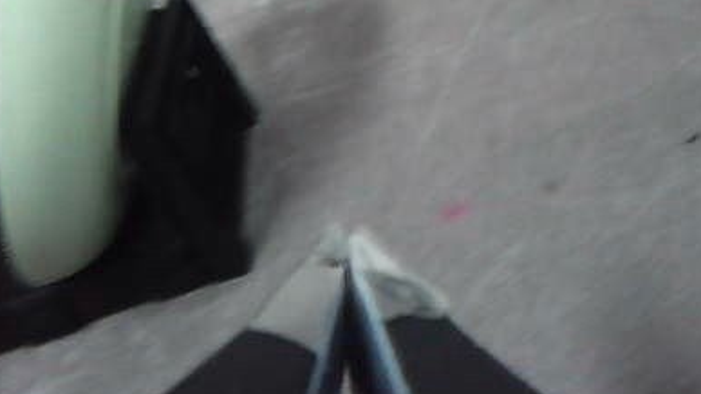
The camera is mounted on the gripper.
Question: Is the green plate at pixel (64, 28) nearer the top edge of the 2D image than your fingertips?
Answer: Yes.

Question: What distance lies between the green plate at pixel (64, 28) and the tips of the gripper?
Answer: About 5.9 inches.

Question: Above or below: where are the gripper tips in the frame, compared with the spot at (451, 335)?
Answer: Above.

